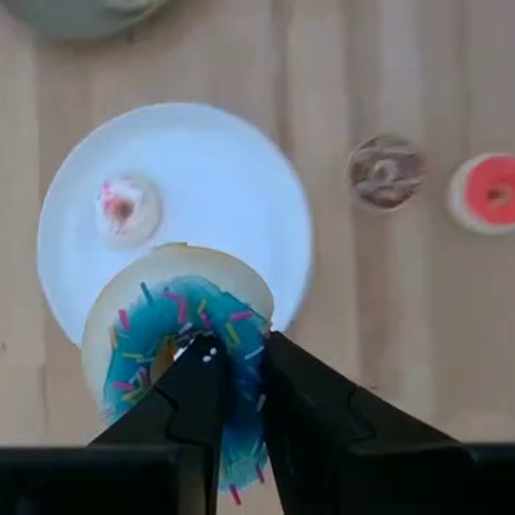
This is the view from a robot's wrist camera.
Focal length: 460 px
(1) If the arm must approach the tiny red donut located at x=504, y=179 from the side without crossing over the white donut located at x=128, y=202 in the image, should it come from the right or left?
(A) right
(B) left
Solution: (A)
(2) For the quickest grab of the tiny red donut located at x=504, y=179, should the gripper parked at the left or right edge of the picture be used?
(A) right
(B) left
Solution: (A)
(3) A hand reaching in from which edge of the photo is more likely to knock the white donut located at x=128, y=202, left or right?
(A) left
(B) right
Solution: (A)
